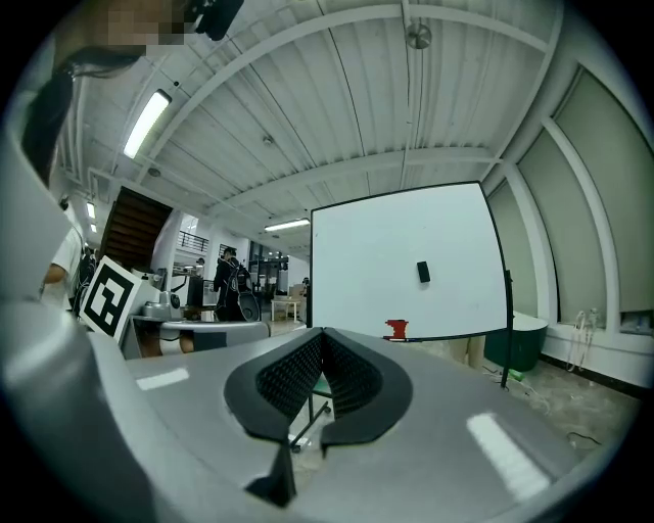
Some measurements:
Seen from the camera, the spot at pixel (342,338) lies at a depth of 9.5 cm.
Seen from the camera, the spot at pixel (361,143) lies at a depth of 161.7 cm.
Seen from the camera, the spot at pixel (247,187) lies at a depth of 243.5 cm.
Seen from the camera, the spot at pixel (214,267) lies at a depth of 302.6 cm.
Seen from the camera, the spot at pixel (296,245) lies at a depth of 373.3 cm.
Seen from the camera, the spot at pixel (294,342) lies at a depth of 8.7 cm.
